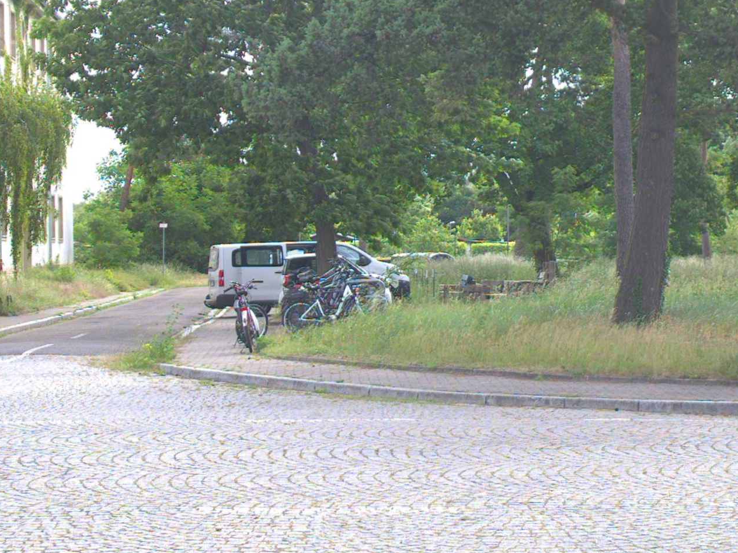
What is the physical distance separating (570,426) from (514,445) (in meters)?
1.70

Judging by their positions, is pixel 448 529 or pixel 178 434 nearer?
pixel 448 529

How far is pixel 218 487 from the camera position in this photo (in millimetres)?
12631

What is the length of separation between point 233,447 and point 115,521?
12.6 ft

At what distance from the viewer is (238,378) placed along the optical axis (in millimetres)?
24673

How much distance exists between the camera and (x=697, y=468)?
13511mm

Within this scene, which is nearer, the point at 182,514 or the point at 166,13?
the point at 182,514

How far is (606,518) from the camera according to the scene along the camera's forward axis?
36.9 ft

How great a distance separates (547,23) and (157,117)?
16.0m

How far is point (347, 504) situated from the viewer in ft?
39.0

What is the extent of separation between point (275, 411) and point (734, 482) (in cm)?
712

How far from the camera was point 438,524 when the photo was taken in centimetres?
1110

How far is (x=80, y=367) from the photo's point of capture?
87.3 feet

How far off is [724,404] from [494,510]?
824 centimetres

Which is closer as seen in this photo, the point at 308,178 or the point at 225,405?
the point at 225,405

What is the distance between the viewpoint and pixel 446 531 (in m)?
10.8

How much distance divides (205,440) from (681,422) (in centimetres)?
433

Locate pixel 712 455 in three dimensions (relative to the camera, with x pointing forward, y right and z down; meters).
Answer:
(14.26, 2.44, 1.27)

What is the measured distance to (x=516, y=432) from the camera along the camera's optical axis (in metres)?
16.2

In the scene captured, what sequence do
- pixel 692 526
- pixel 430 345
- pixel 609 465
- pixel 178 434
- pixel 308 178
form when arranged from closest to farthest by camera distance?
pixel 692 526, pixel 609 465, pixel 178 434, pixel 430 345, pixel 308 178

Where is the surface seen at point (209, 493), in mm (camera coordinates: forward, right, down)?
(12432, -992, 1337)

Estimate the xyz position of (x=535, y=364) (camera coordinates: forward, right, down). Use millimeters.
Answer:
(23218, 1929, 1020)

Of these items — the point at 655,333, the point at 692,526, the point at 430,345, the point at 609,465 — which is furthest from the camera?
the point at 655,333
